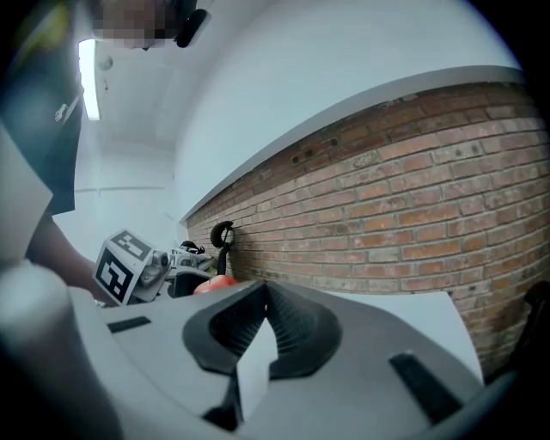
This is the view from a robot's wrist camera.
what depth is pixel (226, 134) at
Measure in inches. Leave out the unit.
27.3
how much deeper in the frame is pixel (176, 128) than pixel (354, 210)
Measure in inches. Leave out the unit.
47.6
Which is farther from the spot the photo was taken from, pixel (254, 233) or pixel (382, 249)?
pixel (254, 233)
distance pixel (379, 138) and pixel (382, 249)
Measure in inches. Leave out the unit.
15.0
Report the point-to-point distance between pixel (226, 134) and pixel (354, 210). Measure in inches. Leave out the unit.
31.7
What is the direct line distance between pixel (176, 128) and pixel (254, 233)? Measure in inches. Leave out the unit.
93.8
